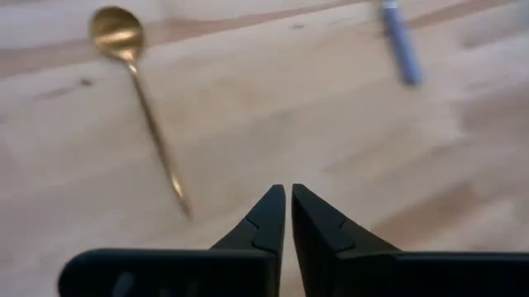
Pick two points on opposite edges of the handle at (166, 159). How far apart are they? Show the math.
True size ≈ 13.9 cm
Opposite edges: (129, 63), (188, 215)
Size in pixels = √((188 - 129)² + (215 - 63)²) = 163 px
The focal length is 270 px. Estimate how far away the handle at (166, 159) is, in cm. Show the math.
Depth = focal length · true size / size in pixels = 270 · 13.9 / 163 = 23.0 cm
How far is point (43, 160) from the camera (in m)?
0.202
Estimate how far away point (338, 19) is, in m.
0.285
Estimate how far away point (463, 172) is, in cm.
30.3
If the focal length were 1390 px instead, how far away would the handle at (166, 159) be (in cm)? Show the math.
Depth = focal length · true size / size in pixels = 1390 · 13.9 / 163 = 118.5 cm
